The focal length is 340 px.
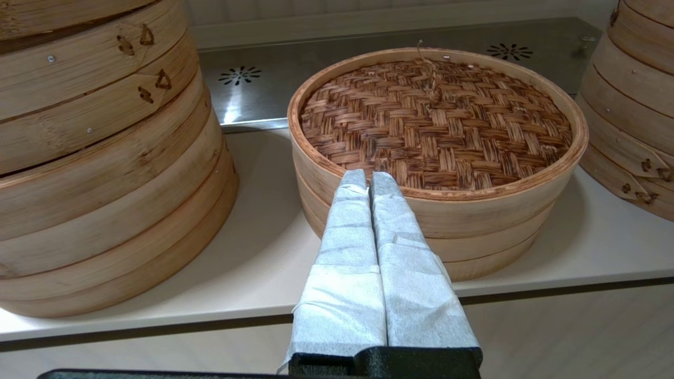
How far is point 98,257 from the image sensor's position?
27.2 cm

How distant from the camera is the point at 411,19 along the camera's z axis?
2.507 ft

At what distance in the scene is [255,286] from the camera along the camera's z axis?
1.045 ft

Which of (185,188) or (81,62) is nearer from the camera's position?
(81,62)

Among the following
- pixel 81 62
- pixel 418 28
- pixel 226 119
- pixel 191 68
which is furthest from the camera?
pixel 418 28

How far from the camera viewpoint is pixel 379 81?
366mm

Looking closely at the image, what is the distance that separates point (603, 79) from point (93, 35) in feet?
1.471

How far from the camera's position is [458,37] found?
712mm

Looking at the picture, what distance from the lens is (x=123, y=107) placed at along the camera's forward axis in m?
0.238

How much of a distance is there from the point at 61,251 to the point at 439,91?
13.79 inches

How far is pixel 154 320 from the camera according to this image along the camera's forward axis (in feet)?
0.994

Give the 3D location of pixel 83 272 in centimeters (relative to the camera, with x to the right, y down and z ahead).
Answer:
(-20.4, 6.4, 27.5)

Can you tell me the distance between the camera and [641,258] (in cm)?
30.8

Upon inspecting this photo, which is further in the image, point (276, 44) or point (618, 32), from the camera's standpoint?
point (276, 44)

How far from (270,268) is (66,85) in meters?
0.210

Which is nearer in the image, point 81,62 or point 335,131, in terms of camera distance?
point 81,62

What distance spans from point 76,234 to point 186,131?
0.369 ft

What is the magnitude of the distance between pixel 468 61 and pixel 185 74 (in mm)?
296

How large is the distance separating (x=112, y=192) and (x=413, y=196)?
8.59 inches

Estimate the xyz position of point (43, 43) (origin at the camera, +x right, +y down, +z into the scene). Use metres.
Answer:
(-0.166, -0.085, 0.194)

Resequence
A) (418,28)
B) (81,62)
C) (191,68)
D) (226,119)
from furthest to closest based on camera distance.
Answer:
(418,28), (226,119), (191,68), (81,62)

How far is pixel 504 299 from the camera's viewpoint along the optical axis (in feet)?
1.045

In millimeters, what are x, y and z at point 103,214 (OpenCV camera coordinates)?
(-174, 15, 255)
